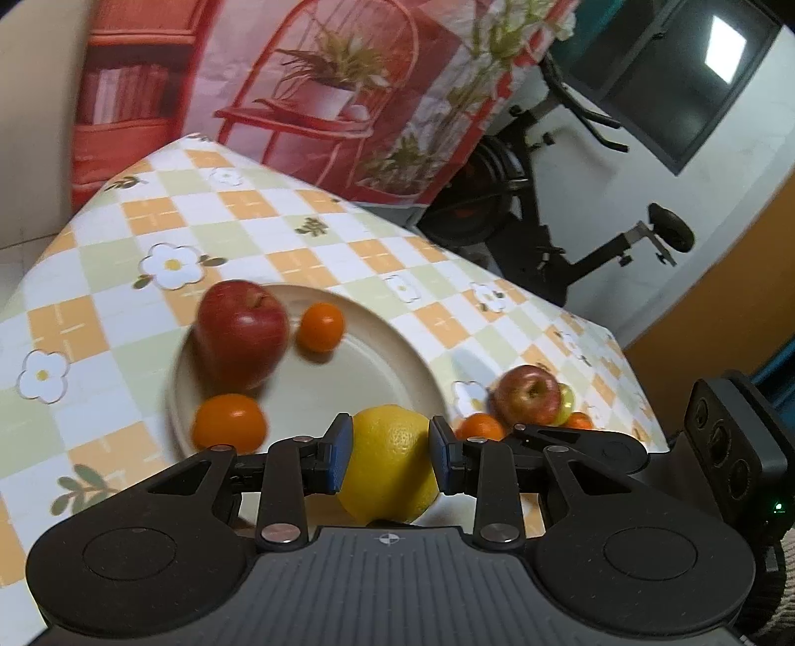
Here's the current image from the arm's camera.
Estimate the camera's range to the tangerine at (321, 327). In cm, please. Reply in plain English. The tangerine at (321, 327) sits 26.5 cm from the camera.
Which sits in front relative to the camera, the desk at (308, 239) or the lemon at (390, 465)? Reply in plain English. The desk at (308, 239) and the lemon at (390, 465) differ in depth, and the closer of them is the lemon.
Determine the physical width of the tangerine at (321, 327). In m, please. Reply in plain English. The real-world width of the tangerine at (321, 327) is close to 0.032 m.
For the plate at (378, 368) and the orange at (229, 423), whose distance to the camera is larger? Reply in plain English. Given the plate at (378, 368) and the orange at (229, 423), the farther one from the lens is the plate.
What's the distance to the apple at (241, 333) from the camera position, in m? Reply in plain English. Relative to the camera, the apple at (241, 333) sits at a depth of 0.189 m.
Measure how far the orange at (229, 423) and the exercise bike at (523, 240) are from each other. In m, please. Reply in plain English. The 3D distance between the orange at (229, 423) and the exercise bike at (523, 240) comes to 1.367 m.
